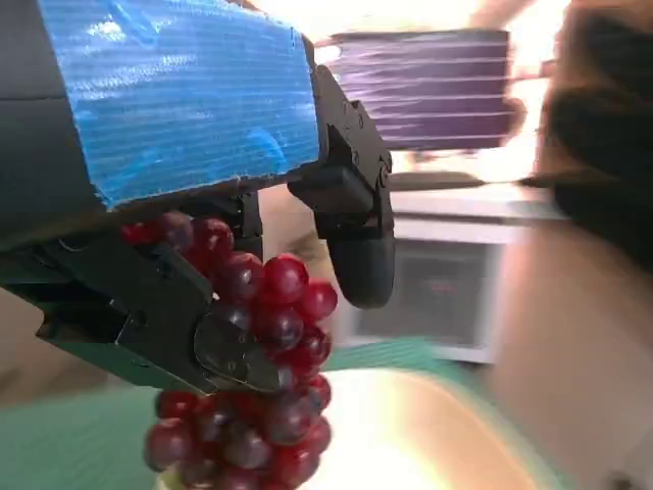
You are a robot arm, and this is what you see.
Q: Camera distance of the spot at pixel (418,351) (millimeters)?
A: About 487 millimeters.
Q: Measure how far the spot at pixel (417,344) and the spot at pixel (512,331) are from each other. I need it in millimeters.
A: ~1363 millimeters
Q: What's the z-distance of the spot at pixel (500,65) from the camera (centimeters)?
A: Looks like 115.7 centimeters.
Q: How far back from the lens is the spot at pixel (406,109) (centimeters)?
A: The spot at pixel (406,109) sits about 124.6 centimeters away.
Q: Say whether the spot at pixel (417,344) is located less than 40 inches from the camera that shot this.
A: yes
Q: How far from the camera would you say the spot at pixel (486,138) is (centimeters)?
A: Depth: 123.6 centimeters.
